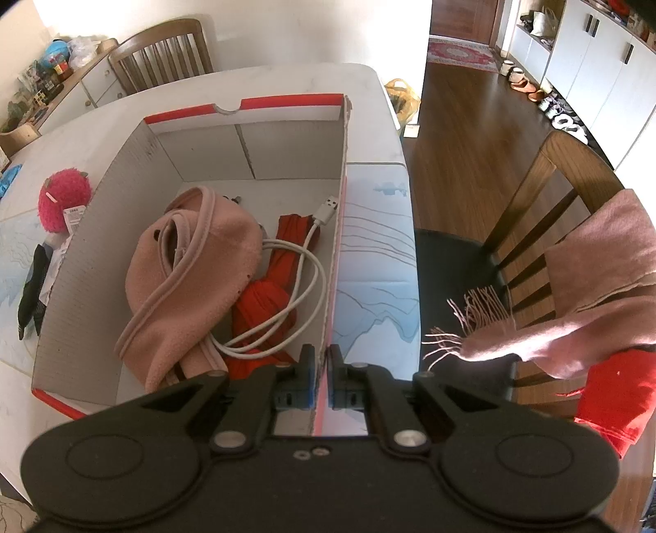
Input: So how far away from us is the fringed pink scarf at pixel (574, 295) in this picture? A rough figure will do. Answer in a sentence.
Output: That's 34 centimetres.
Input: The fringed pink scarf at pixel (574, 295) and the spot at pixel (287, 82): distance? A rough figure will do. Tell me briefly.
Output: About 56 centimetres apart.
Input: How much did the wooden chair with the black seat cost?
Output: I can't tell its price from a photo.
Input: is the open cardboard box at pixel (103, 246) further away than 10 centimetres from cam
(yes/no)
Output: yes
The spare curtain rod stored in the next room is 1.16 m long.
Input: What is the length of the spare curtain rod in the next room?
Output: 1.16 m
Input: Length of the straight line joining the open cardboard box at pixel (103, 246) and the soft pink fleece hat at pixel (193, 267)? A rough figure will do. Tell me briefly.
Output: Straight line: 11 centimetres.
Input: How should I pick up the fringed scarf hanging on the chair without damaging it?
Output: Grip it by the thicker woven part rather than the fringe, and lift it gently so it doesn't snag on the chair.
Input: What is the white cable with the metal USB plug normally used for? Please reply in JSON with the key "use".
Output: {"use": "charging devices or transferring data"}
